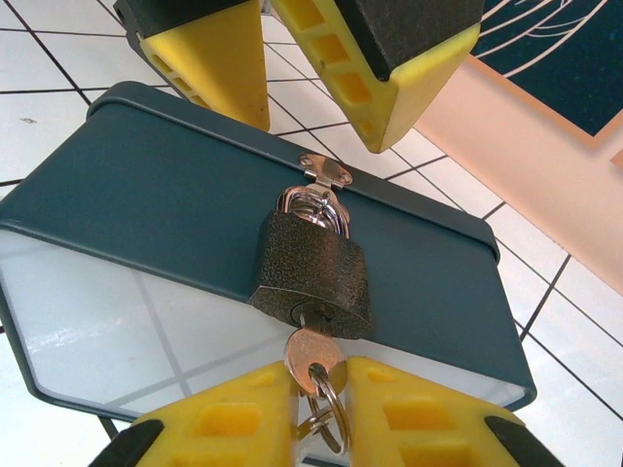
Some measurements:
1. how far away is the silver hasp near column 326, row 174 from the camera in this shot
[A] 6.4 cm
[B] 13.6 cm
B
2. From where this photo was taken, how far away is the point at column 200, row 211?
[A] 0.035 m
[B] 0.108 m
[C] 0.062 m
B
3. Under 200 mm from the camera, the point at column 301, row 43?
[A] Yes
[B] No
A
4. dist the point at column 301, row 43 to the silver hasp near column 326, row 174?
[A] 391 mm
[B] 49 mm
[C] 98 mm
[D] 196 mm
B
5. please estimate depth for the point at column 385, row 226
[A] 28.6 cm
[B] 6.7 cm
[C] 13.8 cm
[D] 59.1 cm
C
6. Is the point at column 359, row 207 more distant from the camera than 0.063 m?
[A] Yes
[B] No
A
